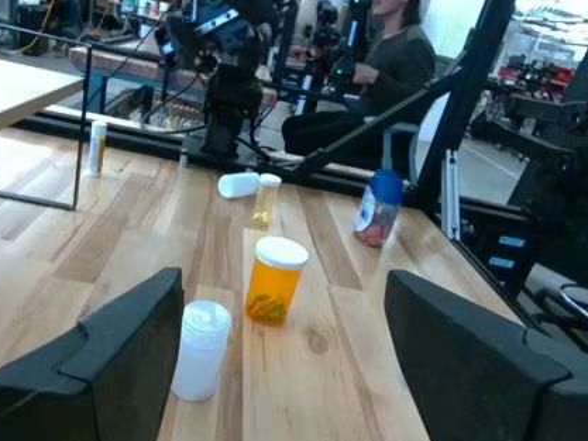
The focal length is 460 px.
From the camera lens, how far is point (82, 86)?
0.441 metres

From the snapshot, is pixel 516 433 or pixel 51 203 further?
pixel 51 203

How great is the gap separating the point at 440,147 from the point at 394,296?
72.4cm

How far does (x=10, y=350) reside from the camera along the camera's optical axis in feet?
0.976

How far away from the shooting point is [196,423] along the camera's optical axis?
28.9cm

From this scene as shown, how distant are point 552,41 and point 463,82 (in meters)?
3.640

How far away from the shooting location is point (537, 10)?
12.156 ft

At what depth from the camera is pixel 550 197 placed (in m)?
0.858

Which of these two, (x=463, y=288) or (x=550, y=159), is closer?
(x=463, y=288)

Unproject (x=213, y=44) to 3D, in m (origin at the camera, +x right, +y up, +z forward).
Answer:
(-0.105, 0.229, 0.580)

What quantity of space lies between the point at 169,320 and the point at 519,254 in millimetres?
892

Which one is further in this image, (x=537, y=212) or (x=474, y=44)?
(x=537, y=212)

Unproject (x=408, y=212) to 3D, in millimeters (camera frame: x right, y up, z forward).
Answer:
(192, 15, 799)

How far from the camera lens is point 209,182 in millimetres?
686

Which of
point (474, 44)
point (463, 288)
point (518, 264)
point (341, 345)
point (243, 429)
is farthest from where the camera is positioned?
point (518, 264)

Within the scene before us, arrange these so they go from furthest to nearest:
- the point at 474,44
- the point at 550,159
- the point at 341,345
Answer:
the point at 550,159 > the point at 474,44 > the point at 341,345

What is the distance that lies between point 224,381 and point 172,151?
49.0 cm

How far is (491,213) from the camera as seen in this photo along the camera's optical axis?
0.839 m

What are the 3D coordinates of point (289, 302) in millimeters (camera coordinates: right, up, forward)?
(-5, -71, 403)

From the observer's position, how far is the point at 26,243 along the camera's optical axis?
1.363 ft

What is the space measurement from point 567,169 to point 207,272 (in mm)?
654

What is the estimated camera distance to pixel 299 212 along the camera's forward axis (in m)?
0.670
